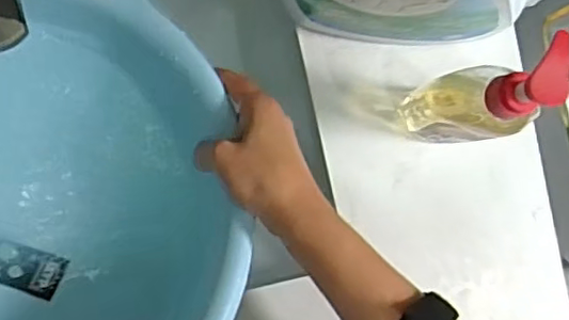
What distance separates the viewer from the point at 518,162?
0.557m

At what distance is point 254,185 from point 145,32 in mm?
152

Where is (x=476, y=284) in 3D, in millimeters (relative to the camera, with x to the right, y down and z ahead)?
(168, 109, 559)

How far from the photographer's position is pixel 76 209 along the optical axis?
20.59 inches

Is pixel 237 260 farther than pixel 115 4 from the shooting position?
No

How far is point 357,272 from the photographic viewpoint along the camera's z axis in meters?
0.368

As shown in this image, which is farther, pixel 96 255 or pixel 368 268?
pixel 96 255

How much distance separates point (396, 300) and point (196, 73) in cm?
21.1

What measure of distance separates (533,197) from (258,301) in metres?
0.254

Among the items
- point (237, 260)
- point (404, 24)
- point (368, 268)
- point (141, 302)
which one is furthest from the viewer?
point (141, 302)

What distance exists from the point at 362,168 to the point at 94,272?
0.239 metres

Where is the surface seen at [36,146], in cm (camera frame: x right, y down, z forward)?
(-19.7, -1.0, 51.6)

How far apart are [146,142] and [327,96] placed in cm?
15.3

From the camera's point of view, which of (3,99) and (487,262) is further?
(487,262)

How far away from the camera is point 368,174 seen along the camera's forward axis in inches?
21.65

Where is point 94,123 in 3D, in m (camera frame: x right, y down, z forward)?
(-0.152, -0.028, 0.521)

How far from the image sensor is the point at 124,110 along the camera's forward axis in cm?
52.1

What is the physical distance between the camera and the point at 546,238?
1.852ft

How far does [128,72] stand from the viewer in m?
0.518

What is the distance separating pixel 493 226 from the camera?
0.560 meters

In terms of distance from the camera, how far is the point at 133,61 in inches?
20.34

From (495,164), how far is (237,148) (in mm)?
257

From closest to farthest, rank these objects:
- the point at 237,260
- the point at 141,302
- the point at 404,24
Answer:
the point at 237,260 → the point at 404,24 → the point at 141,302
